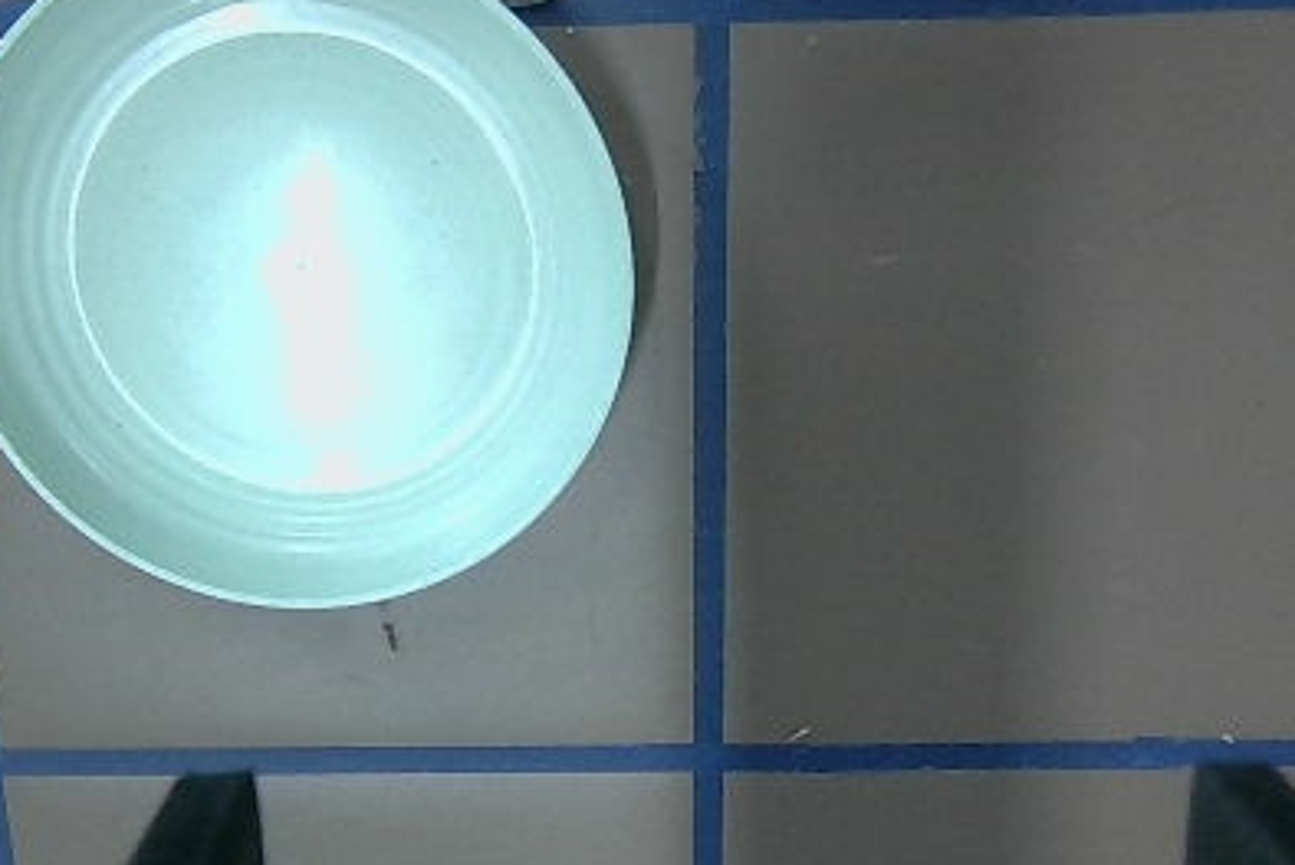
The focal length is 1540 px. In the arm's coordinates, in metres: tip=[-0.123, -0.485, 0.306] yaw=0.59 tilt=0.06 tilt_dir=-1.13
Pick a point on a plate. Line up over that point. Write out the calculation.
Plate: pixel (290, 277)
Where the gripper would land: (682, 279)
Error right in the image ~ -0.115 m
Error up in the image ~ 0.003 m
Image right, in the arm's axes = (cos(yaw), sin(yaw)) = (cos(0.59), sin(0.59)) = (0.831, 0.556)
Image up, in the arm's axes = (-sin(yaw), cos(yaw)) = (-0.556, 0.831)
Move = error right * image right + error up * image up = -0.115 * (0.831, 0.556) + 0.003 * (-0.556, 0.831) = (-0.097, -0.061) m
Goal = tip + move = (-0.123, -0.485) + (-0.097, -0.061) = (-0.220, -0.546) m
Distance to move = sqrt((-0.097)**2 + (-0.061)**2) = 0.115 m
Already lined up (within 0.02 m)? 0.115 >= 0.02, so no
